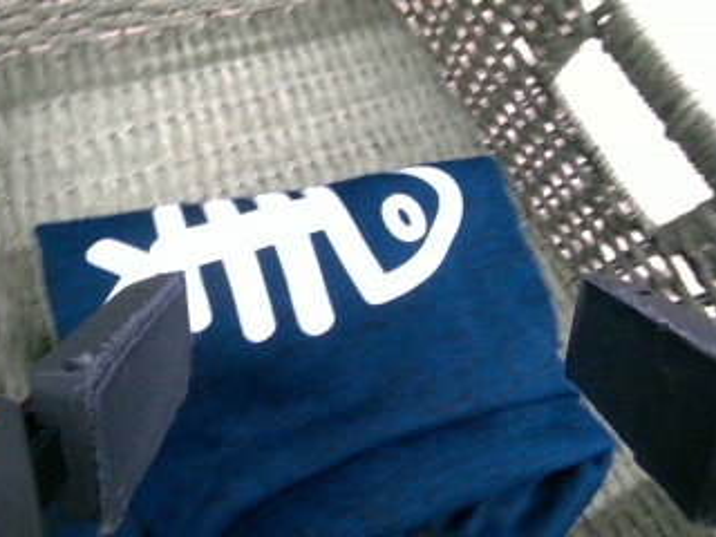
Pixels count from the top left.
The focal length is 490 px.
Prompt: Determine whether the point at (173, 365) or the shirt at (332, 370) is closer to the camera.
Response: point at (173, 365)

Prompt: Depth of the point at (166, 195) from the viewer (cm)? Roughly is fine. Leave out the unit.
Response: 25

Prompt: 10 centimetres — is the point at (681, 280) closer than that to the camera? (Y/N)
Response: N.

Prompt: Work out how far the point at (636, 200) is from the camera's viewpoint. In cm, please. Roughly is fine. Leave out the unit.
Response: 22

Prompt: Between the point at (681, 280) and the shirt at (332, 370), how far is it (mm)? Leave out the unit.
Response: 150

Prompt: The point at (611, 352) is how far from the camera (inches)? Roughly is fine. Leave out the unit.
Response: 3

